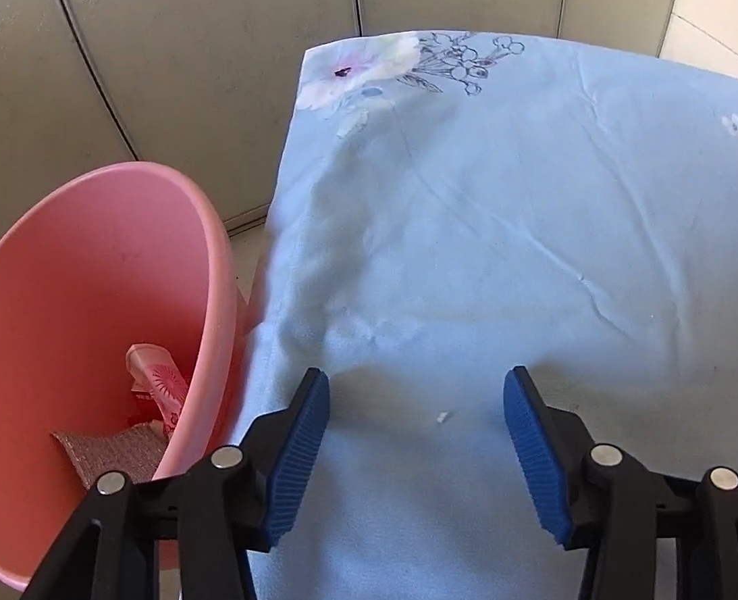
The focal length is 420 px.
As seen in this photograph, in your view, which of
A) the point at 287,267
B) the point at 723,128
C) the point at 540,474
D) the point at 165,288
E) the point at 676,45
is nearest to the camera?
the point at 540,474

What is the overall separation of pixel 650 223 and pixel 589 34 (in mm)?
779

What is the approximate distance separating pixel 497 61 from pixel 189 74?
0.481 metres

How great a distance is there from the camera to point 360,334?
14.0 cm

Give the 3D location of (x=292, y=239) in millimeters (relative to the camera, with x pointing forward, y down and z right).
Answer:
(155, -22, -29)

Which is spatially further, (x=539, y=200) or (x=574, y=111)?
(x=574, y=111)

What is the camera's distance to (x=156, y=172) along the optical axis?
0.610 feet

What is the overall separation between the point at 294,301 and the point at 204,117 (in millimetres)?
560

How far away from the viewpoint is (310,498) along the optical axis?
0.113 m

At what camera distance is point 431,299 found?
0.145 metres

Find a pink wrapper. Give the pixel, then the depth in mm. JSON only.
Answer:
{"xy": [155, 382], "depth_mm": 272}

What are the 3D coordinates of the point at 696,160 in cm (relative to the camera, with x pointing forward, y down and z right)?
(16.6, -7.5, 17.7)

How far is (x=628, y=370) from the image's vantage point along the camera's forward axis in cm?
12.1

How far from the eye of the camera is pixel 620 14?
60.6 cm

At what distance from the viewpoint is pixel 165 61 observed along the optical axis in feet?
1.526

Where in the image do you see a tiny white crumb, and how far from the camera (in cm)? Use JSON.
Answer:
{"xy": [442, 417], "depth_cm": 12.2}

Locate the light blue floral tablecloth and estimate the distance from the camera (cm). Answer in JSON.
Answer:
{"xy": [592, 234], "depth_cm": 15.1}

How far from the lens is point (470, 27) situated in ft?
1.899

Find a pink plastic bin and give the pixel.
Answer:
[44,315]

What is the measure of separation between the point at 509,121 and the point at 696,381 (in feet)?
0.499

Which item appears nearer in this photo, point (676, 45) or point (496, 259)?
point (496, 259)
